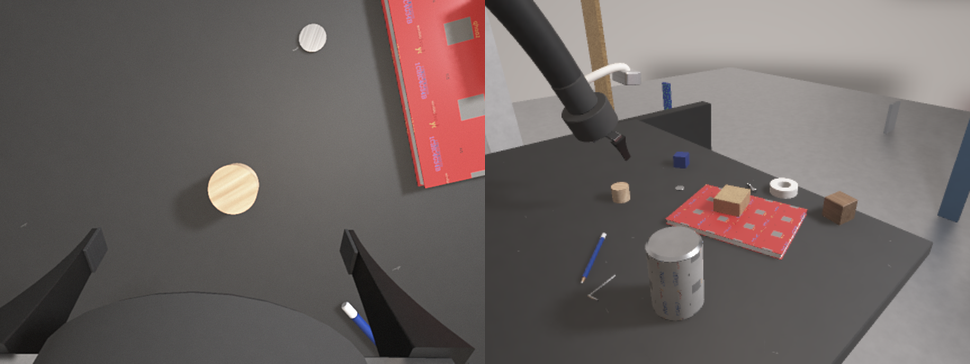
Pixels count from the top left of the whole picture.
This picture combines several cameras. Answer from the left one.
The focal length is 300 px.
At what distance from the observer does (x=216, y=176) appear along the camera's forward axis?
0.218 metres

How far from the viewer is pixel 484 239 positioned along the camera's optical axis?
0.236 m

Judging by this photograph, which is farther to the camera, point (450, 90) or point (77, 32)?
point (77, 32)

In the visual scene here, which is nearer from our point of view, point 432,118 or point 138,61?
point 432,118

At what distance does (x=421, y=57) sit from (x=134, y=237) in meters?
0.272

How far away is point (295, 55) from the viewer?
0.769 ft

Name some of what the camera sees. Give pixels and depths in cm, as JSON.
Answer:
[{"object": "coin", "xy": [312, 38], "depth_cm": 23.0}, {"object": "cylinder", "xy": [233, 188], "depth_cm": 21.8}, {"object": "pen", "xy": [358, 320], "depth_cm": 24.5}]

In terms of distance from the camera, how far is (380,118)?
0.234 meters

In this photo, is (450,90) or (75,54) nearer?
(450,90)

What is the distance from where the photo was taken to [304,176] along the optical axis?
9.60 inches

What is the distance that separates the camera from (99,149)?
0.257 m

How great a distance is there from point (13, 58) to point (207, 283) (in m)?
0.259

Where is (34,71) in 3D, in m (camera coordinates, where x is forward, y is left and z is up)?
(0.255, 0.180, 0.095)

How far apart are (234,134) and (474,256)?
218mm

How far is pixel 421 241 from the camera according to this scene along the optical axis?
24.1 centimetres

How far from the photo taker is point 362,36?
0.749ft

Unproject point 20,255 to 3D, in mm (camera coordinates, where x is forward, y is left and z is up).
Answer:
(275, 208, -68)
